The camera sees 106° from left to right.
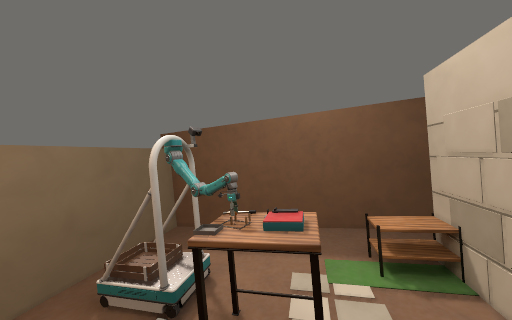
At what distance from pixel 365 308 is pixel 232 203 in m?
1.271

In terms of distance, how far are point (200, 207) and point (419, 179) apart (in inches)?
135.71

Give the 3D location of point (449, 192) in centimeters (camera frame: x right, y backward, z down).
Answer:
(167.7, -167.1, 28.2)

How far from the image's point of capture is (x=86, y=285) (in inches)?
80.58

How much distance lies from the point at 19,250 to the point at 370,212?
3.941 meters

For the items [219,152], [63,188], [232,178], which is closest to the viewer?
[232,178]

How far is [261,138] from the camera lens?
3205 mm

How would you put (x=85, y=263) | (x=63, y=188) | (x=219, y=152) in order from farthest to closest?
(x=219, y=152) → (x=85, y=263) → (x=63, y=188)

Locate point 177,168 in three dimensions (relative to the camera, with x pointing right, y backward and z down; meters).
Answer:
(-0.668, -1.640, 0.072)

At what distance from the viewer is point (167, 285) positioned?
1.512 meters

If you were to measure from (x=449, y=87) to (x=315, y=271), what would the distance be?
1845 mm

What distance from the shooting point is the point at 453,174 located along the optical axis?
1607 millimetres

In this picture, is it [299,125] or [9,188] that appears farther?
[299,125]

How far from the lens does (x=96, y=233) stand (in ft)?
7.667

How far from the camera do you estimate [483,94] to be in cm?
128.3

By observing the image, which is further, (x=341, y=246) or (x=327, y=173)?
(x=327, y=173)

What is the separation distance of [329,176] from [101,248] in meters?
3.194

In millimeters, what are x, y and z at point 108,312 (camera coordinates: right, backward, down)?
(-1247, -1630, 1289)

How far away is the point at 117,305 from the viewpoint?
1.625 metres

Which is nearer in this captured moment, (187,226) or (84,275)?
(84,275)

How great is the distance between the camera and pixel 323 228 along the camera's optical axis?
9.803 ft

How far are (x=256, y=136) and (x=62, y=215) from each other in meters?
2.566

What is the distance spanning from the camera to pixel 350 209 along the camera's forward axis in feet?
9.478
